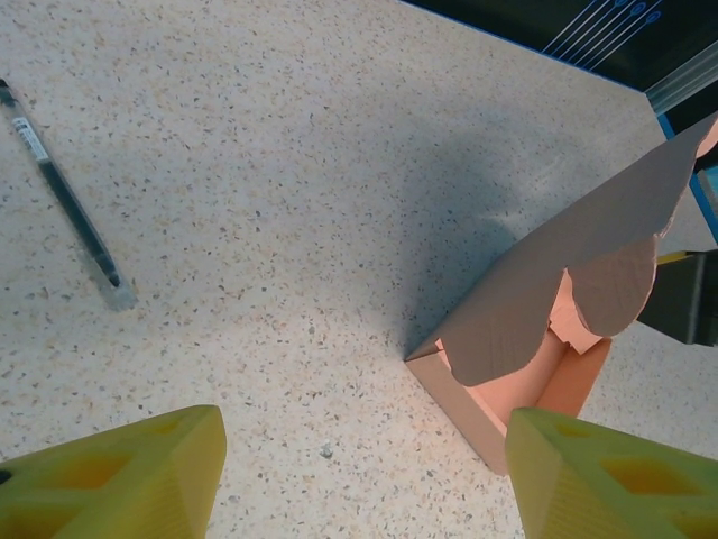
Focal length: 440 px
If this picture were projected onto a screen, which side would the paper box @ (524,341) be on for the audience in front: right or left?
right

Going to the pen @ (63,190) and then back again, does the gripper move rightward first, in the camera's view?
no

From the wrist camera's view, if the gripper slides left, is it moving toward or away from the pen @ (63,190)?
toward

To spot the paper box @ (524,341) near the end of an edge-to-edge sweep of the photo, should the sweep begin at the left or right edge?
left

